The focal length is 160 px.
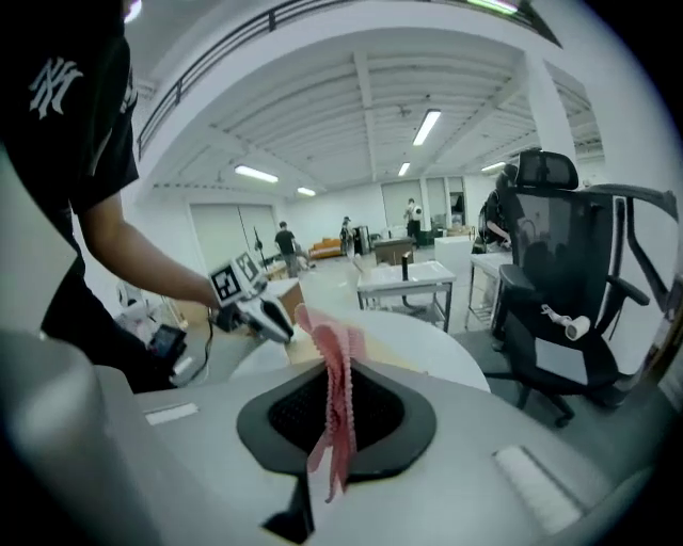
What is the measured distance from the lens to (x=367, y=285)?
3.826 ft

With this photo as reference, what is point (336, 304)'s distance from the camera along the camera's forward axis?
8.967ft

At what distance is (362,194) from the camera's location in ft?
18.722

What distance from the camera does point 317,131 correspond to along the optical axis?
220.4 cm

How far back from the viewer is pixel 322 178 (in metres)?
4.776

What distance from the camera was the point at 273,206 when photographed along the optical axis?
5.439 meters

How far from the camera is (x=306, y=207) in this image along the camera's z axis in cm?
603.8

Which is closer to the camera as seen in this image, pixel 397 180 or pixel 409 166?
pixel 409 166

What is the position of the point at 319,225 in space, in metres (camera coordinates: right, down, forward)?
(-0.838, -2.008, 6.175)

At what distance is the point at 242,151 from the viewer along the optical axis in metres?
1.911

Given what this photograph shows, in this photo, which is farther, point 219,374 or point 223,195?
point 223,195

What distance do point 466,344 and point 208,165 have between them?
4.392m

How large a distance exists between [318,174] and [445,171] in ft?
15.598

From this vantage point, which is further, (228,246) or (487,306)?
(228,246)

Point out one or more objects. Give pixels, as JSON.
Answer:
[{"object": "cloth", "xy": [336, 374]}]

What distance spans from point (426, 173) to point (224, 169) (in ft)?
20.209

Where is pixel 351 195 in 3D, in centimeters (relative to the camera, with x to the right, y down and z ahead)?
(41.6, -308.5, 576.2)

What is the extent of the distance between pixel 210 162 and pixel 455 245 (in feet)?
16.558
